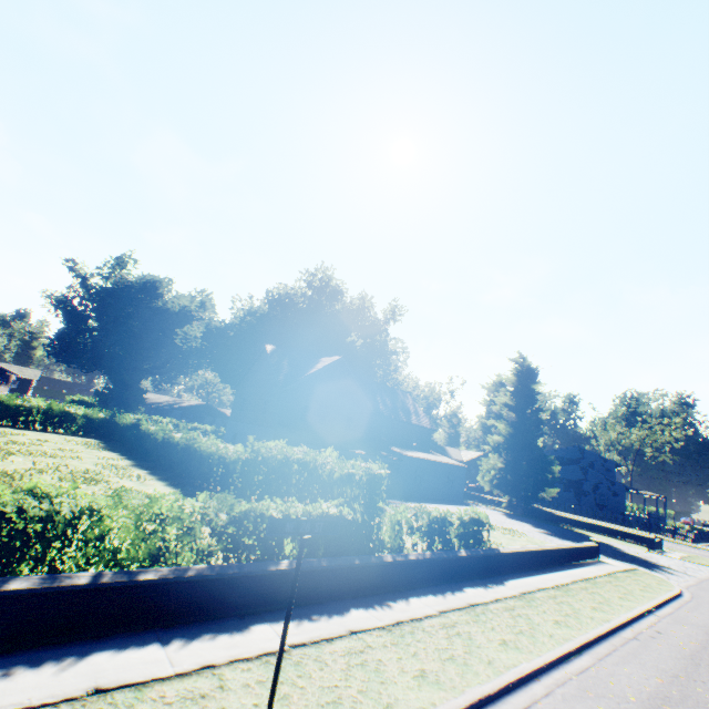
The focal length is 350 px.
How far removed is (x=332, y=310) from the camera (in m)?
52.4

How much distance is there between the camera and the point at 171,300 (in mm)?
65625

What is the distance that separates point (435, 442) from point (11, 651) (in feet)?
262

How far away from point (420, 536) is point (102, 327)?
222ft

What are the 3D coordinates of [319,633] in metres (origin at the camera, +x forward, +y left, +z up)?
(6.31, 0.62, -4.96)

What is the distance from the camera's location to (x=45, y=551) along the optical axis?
540cm

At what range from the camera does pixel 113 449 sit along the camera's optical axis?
2553 cm

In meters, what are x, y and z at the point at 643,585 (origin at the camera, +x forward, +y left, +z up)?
(14.37, -11.70, -9.36)

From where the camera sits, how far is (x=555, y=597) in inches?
423

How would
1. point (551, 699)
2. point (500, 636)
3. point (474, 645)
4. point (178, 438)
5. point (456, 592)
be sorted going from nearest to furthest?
point (551, 699) → point (474, 645) → point (500, 636) → point (456, 592) → point (178, 438)

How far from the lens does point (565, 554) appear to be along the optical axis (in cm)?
1588

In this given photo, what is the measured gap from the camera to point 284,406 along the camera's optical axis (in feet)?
97.5

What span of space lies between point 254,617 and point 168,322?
64.3 metres

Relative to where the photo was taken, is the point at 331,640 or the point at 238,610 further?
the point at 238,610

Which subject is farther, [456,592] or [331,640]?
[456,592]

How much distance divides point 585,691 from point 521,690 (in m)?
1.36

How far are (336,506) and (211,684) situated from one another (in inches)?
206

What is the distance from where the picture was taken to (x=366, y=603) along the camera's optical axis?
7.88 metres

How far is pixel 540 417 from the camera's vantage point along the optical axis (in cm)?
3581

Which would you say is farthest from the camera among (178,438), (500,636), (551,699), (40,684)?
(178,438)

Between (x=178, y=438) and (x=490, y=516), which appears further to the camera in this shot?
(x=490, y=516)

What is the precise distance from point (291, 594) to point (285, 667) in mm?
2433

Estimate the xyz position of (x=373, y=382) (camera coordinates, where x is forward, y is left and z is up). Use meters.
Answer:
(42.91, -2.35, -3.42)
